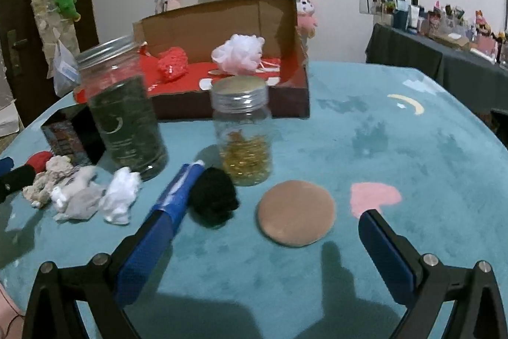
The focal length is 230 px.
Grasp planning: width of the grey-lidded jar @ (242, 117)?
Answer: Just about 4.2 cm.
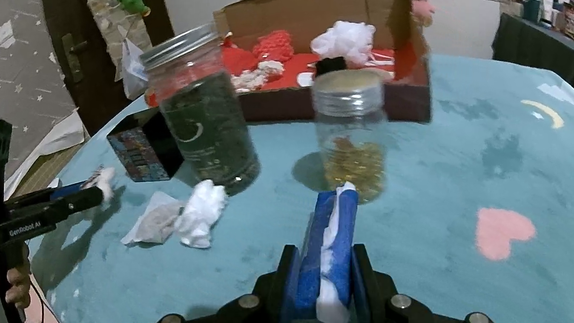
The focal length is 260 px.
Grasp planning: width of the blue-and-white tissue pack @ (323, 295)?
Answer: Just about 2.2 cm.
